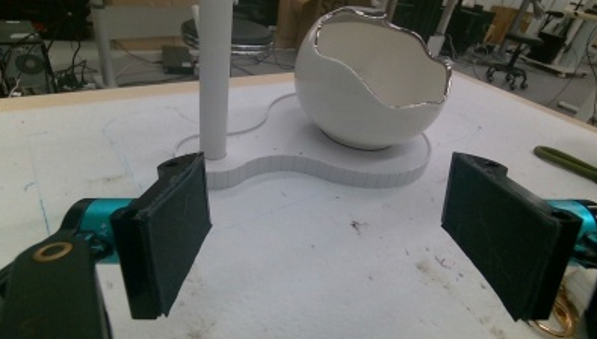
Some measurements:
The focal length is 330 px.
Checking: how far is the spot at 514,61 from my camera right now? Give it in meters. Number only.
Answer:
3.241
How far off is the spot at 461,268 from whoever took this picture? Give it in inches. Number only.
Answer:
8.6
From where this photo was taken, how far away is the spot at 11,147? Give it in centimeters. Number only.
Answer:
24.5
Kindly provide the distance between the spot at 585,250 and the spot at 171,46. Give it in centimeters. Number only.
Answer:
267.2
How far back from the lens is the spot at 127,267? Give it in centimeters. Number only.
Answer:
6.9
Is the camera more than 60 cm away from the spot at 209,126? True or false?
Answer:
false
